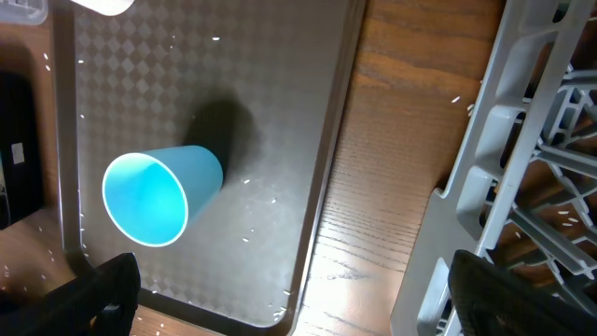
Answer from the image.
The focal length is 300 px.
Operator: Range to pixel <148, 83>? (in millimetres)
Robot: Roughly 303 millimetres from the viewpoint.
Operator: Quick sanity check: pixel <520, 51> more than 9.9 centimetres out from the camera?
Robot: Yes
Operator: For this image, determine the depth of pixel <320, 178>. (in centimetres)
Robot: That's 28.7 centimetres.
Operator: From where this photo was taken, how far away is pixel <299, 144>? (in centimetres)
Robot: The depth is 28.3 centimetres.
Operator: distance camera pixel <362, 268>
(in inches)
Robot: It's about 11.8 inches away.
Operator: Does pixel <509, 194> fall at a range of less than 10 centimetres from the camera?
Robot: No
